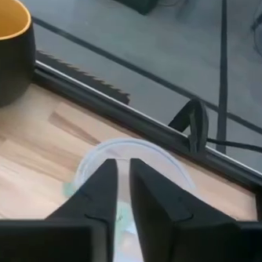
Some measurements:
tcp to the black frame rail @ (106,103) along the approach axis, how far Roughly 9.3 inches ahead of the tips.
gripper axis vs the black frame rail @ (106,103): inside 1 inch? No.
